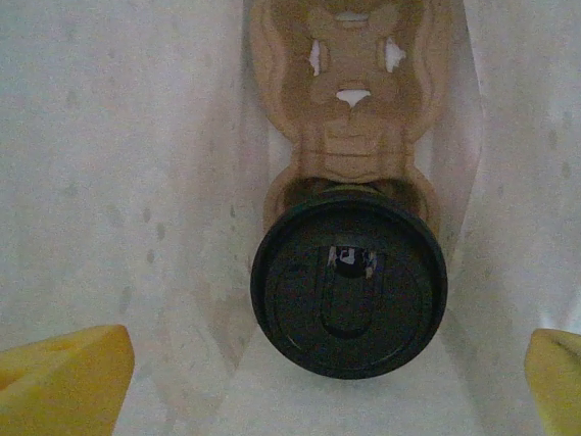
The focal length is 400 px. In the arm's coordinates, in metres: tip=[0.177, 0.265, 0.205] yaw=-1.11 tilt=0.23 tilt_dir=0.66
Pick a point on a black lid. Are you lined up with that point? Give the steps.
Black lid: pixel (350, 274)
Where the gripper would land: (338, 246)
Gap right in the image ≈ 0.005 m
Gap up in the image ≈ -0.013 m
Image right, in the arm's axes = (cos(yaw), sin(yaw)) = (cos(-1.11), sin(-1.11)) = (0.445, -0.896)
Image up, in the arm's axes = (-sin(yaw), cos(yaw)) = (0.896, 0.445)
Move = gap right × image right + gap up × image up = 0.005 × (0.445, -0.896) + (-0.013) × (0.896, 0.445) = (-0.009, -0.010) m
Target = tip + move = (0.177, 0.265) + (-0.009, -0.010) = (0.168, 0.255) m
Length of the move = √((-0.009)² + (-0.010)²) = 0.013 m
Lined up (within 0.02 m)? 0.013 < 0.02, so yes
